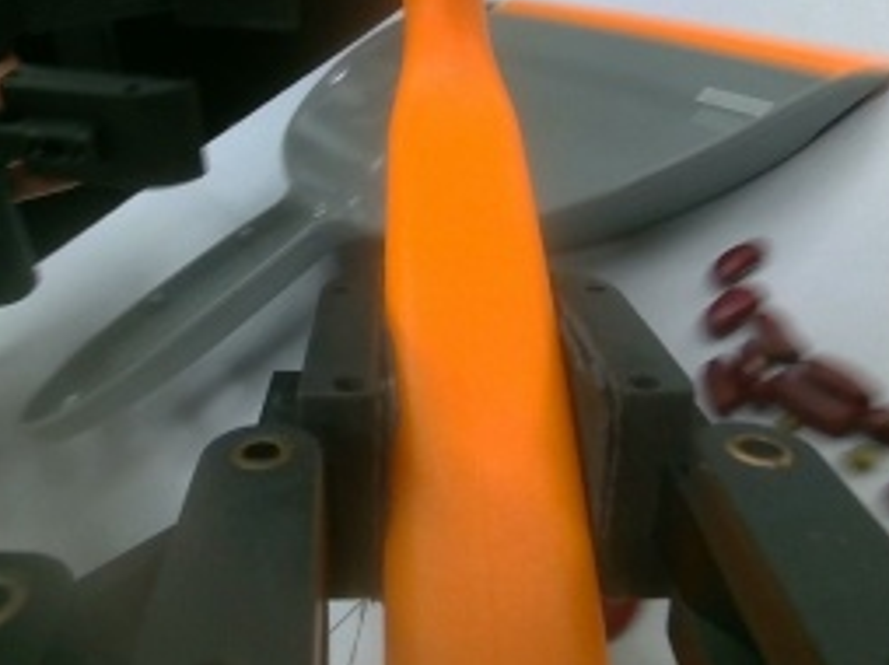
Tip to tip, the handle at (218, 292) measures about 10.0 cm.
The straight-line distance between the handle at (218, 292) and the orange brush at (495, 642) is 16.7 cm.
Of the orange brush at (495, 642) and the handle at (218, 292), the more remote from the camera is the handle.
